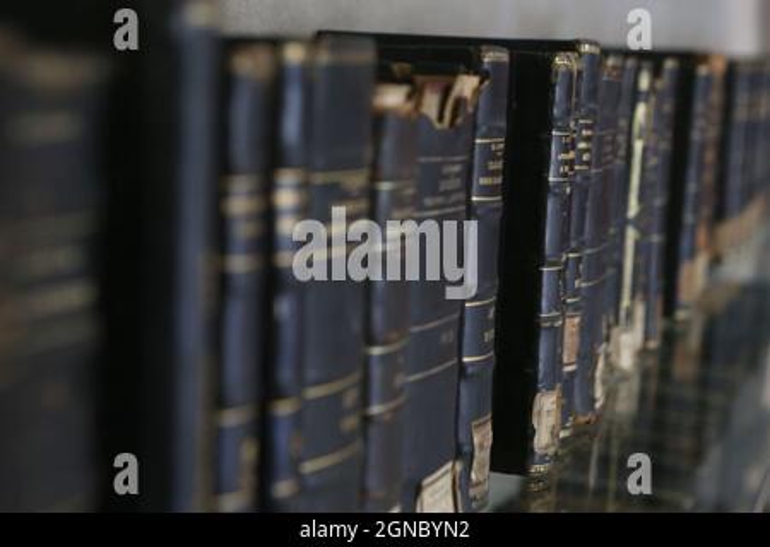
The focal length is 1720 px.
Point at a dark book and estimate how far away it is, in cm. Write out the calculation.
Position in the image: (336, 286)
Edge pixels: (329, 508), (343, 36)
Size in pixels = sqrt((343 - 329)^2 + (508 - 36)^2) = 472 px
Real size ≈ 24.0 cm
Depth = focal length * real size / size in pixels = 1720 * 24.0 / 472 = 87.5 cm
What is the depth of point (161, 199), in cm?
78.9
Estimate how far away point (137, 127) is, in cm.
78.3
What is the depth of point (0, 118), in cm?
72.6
